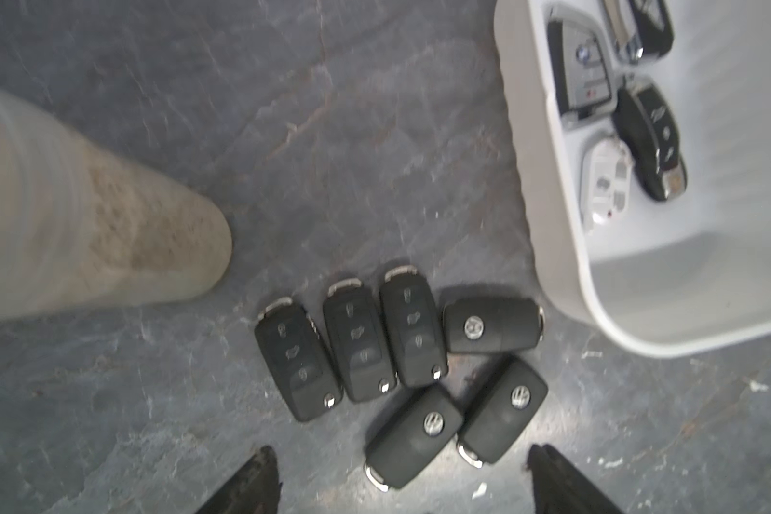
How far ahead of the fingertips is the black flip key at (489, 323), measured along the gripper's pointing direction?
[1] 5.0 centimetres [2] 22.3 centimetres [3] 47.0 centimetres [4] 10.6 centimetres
4

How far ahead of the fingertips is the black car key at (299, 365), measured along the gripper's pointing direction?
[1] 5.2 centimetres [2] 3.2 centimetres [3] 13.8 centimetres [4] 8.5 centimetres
4

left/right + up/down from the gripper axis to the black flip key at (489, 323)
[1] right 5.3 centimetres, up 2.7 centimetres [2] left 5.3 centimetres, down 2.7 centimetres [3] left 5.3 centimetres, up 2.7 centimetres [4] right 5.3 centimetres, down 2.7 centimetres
4

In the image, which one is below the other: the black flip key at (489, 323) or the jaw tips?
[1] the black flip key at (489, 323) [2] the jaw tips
2

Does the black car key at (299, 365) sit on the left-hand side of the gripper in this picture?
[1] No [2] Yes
2

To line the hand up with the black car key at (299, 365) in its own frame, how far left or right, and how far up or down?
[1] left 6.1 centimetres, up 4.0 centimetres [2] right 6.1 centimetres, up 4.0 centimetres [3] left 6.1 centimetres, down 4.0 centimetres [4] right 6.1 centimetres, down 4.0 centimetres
3

